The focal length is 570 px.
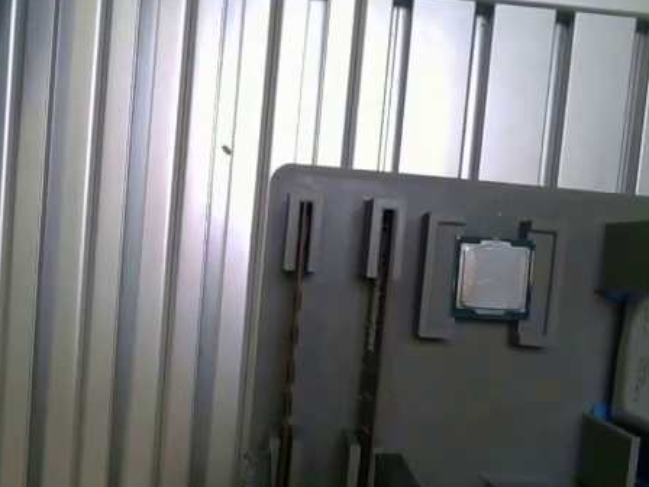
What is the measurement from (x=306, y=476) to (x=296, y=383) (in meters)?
0.05

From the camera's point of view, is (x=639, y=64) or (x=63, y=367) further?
(x=639, y=64)

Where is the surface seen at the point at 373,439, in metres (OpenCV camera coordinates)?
(0.023, 0.091, 0.262)

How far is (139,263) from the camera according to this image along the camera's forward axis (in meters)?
0.27

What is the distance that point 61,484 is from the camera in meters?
0.26

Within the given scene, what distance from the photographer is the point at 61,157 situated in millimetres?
267

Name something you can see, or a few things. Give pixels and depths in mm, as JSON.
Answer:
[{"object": "ram", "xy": [374, 331], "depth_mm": 263}, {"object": "square silver processor chip", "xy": [494, 277], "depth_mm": 266}]

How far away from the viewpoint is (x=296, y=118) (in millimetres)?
279

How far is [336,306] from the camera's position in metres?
0.27

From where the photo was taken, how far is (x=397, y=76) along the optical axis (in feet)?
0.93

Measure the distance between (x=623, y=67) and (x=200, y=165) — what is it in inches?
8.24

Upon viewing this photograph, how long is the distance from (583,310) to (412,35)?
0.15 metres

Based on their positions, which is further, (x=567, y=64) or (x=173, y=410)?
(x=567, y=64)

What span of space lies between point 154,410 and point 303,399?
0.239 ft

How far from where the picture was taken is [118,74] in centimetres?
27.1

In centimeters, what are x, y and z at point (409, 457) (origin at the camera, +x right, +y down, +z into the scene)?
(4.1, 10.4, 27.3)

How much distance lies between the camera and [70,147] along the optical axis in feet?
0.88
